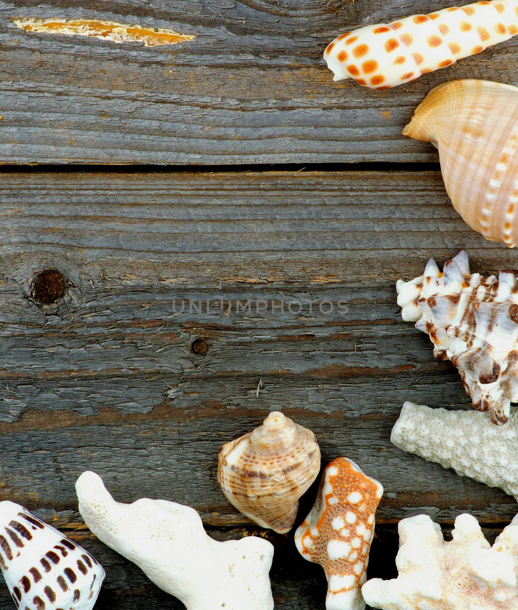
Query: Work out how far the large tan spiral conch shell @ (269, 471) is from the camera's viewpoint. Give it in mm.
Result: 276
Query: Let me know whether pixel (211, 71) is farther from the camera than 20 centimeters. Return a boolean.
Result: true
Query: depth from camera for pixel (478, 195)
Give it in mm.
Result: 265
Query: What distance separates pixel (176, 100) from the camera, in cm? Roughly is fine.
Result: 27
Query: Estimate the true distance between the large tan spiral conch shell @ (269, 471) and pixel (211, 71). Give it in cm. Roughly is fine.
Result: 16
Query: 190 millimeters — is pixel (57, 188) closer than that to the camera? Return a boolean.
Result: false
